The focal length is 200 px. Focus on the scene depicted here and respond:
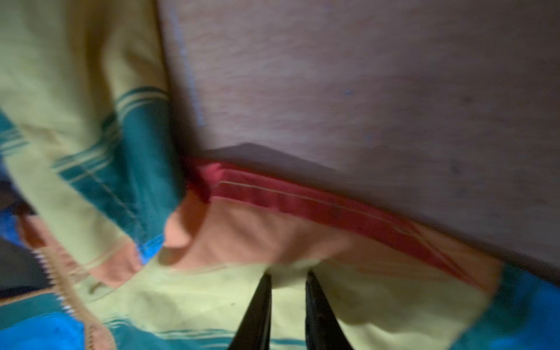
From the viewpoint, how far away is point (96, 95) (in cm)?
8.1

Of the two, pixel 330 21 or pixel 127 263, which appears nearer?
pixel 330 21

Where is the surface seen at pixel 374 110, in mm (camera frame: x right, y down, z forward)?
(36, -23, 76)

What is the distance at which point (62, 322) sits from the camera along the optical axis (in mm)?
165

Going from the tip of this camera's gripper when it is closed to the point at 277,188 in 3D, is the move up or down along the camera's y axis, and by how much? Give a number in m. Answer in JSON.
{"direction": "up", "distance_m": 0.045}

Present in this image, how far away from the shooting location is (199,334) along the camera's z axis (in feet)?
0.368

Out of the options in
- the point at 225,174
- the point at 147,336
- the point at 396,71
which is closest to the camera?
the point at 396,71

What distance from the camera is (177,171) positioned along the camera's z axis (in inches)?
3.57

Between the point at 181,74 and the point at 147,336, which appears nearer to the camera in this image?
the point at 181,74

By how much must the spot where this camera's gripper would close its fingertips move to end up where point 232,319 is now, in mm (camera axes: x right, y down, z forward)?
(-26, 20, 7)

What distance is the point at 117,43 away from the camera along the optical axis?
0.268ft

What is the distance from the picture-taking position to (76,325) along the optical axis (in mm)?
159

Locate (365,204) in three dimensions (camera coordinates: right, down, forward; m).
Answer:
(0.035, 0.012, 0.081)

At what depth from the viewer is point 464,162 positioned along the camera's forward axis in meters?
0.070

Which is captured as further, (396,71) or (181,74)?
(181,74)

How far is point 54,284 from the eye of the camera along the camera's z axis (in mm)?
131

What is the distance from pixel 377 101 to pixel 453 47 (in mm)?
27

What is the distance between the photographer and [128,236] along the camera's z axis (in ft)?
0.327

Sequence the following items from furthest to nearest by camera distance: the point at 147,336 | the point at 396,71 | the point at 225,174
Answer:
the point at 147,336
the point at 225,174
the point at 396,71

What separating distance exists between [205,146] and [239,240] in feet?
0.152

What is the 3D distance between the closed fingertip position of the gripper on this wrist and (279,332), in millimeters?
23

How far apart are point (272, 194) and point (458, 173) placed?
0.231 feet

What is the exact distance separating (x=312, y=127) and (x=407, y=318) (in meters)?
0.082

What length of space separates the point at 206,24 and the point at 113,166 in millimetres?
73

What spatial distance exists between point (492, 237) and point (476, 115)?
0.042 m

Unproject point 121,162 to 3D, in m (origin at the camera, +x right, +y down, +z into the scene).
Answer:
(-0.073, -0.005, 0.090)

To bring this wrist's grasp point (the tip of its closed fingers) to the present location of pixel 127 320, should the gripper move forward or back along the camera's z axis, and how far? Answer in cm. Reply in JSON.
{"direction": "forward", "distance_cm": 3.0}
